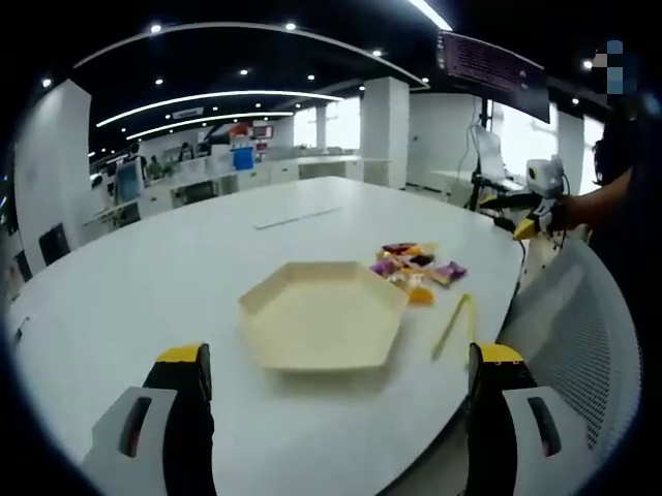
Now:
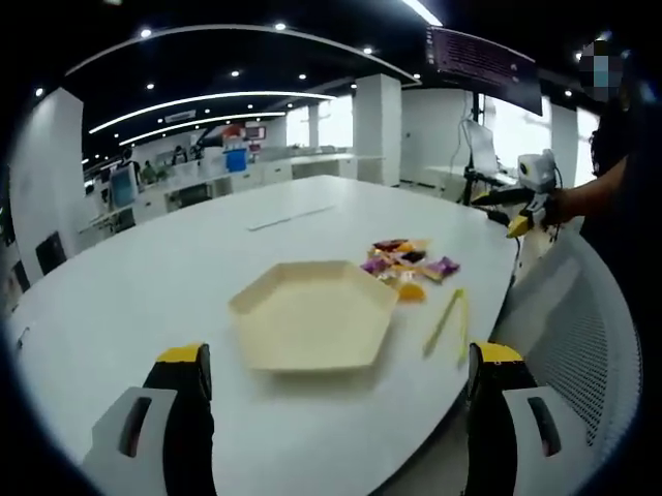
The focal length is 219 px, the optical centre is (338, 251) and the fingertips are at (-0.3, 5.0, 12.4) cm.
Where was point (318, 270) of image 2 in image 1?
[327, 270]
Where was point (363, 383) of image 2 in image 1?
[371, 384]
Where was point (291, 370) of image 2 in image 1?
[299, 369]
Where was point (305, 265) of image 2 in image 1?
[315, 265]
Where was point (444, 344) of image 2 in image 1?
[452, 348]
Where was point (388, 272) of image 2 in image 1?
[397, 274]
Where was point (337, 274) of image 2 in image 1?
[347, 275]
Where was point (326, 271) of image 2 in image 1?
[336, 271]
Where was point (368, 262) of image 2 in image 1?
[377, 264]
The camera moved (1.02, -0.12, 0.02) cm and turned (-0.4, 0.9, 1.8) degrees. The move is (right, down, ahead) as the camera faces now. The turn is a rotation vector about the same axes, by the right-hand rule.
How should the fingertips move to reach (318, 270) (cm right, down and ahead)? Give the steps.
Same point in image 1: (327, 270)
Lens distortion: small
Without the rotation = (327, 270) rotated by (0.4, -0.9, -1.8) degrees = (324, 269)
Parallax in x = 324 - 318 = 6 px, too small to triangulate
Depth: about 35.4 cm
Right of the camera = (x - centre x) * depth / focal length = (318 - 338) * 35.4 / 219 = -3.2 cm
Down from the camera = (y - centre y) * depth / focal length = (270 - 251) * 35.4 / 219 = 3.1 cm
Offset = (right, down, depth) - fingertips = (-3.2, 3.1, 35.4) - (-0.3, 5.0, 12.4) = (-2.9, -1.9, 23.0) cm
Would closing now pinch that exact spot? no
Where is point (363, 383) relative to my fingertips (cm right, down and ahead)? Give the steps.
Same point in image 1: (371, 384)
Lens distortion: too large to triangulate
Depth: about 19.6 cm
Right of the camera: about 2.6 cm
Down from the camera: about 13.7 cm
Offset = (right, down, depth) - fingertips = (2.6, 13.7, 19.6) - (-0.3, 5.0, 12.4) = (2.9, 8.7, 7.2) cm
Would closing now pinch that exact spot? no
